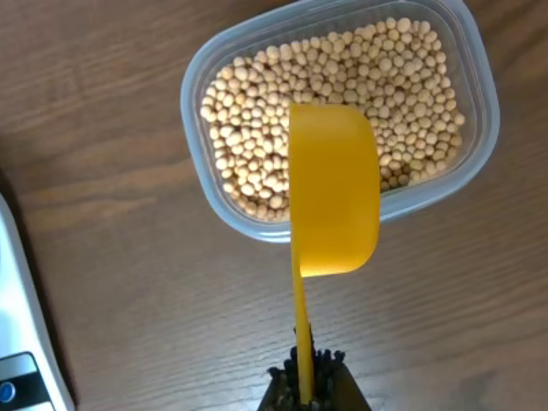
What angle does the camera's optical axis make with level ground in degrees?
82
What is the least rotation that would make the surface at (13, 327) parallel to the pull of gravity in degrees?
85
